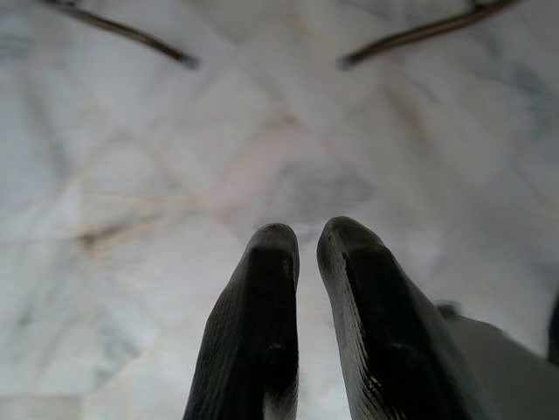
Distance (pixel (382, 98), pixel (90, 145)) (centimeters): 68.1
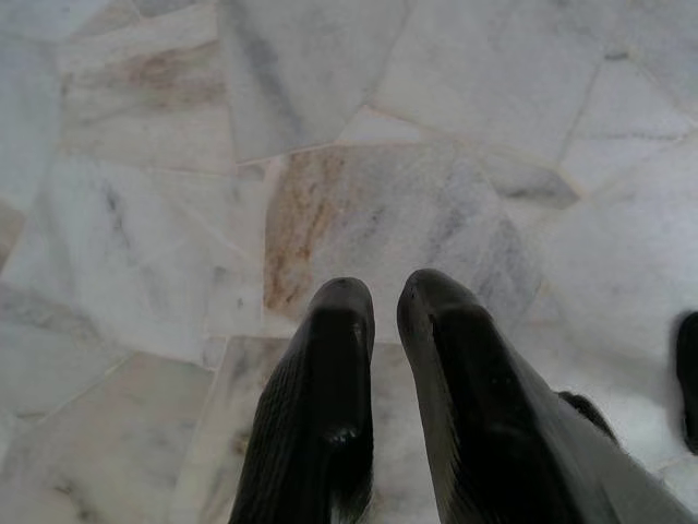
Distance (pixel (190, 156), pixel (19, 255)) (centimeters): 40.9
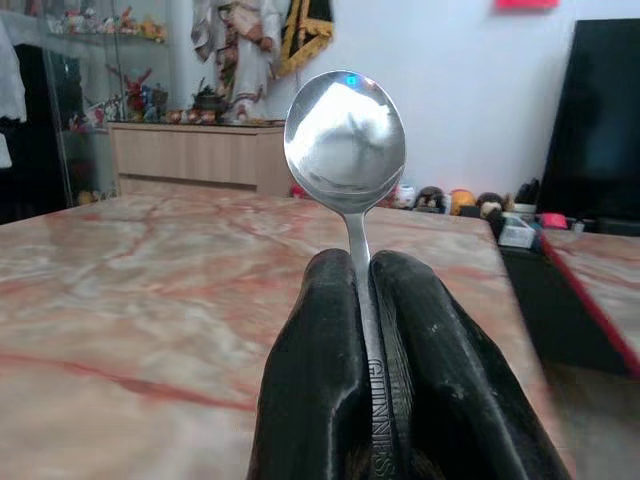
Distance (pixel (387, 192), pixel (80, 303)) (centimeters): 45.0
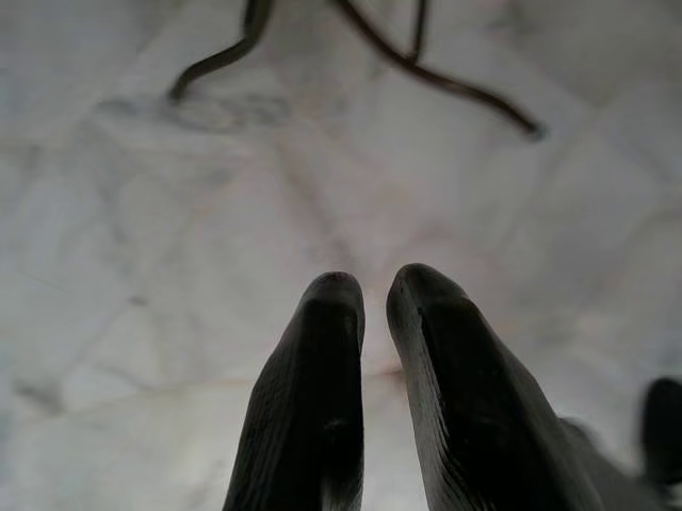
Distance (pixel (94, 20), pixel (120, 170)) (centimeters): 33.6
